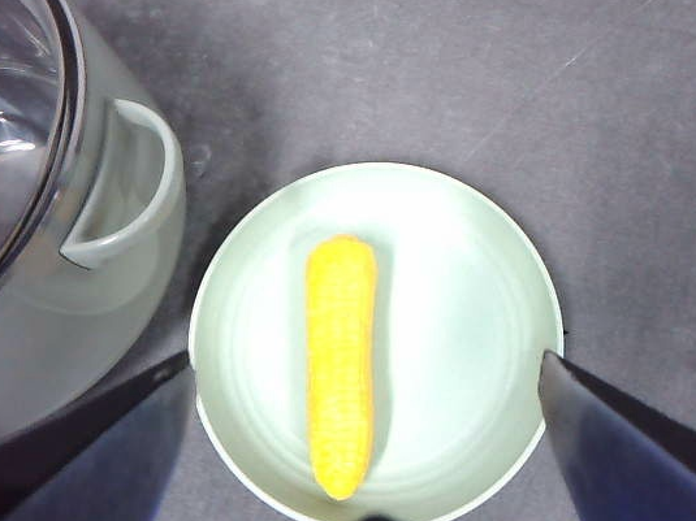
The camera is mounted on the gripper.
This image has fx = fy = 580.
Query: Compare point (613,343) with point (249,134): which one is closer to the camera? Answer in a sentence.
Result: Point (613,343) is the nearer one.
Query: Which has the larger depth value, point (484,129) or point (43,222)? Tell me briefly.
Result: Point (484,129), I'd say.
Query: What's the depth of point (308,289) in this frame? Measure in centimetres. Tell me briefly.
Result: Looks like 31.8 cm.
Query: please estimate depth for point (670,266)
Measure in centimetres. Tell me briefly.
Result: 33.9 cm from the camera.
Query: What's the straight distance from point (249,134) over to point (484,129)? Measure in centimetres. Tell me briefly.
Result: Somewhere around 15.6 cm.
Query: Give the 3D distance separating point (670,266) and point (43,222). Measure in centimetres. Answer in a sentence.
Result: It comes to 32.5 cm.
